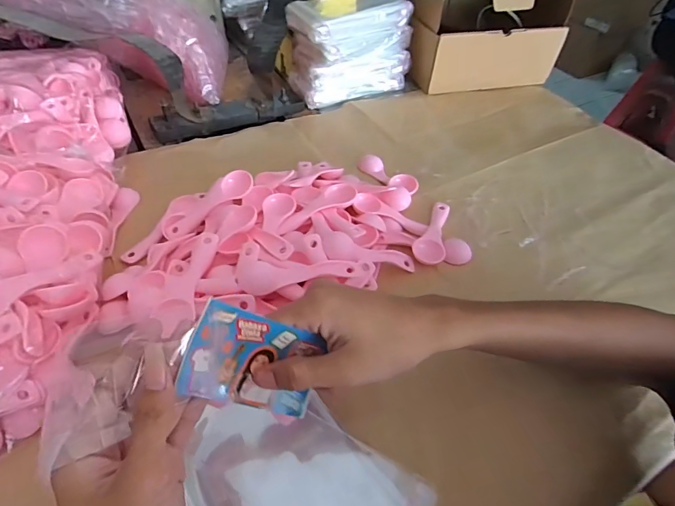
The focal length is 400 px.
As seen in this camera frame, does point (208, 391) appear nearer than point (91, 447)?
No

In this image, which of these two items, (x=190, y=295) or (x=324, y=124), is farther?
(x=324, y=124)

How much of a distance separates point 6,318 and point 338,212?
31.2 cm

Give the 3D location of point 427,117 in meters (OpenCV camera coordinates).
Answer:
(0.153, -0.232, 0.690)

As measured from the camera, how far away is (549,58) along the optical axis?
771 millimetres

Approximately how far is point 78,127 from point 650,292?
2.284 feet

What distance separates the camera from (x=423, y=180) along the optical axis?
0.551 metres

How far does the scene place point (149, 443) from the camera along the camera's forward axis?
0.209 m

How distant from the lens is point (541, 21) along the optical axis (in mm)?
714

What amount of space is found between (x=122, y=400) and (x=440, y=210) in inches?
15.83

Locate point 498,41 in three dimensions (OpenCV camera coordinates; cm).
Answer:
(27.7, -36.5, 69.8)

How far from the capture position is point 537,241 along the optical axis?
490 mm

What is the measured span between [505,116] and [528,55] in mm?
155

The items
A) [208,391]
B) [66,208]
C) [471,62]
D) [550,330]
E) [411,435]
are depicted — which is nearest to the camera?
[208,391]

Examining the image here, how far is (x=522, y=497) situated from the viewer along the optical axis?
35.0 cm

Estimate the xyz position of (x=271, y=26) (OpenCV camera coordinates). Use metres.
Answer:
(-0.108, -0.368, 0.653)

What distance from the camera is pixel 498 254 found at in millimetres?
471

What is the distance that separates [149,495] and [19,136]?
460 mm

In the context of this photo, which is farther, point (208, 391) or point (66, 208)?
point (66, 208)

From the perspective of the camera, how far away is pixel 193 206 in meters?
0.466

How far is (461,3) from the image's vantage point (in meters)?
0.848

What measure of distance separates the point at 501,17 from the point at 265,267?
28.38 inches

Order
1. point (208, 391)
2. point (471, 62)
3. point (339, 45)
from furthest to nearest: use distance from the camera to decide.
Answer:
point (471, 62)
point (339, 45)
point (208, 391)
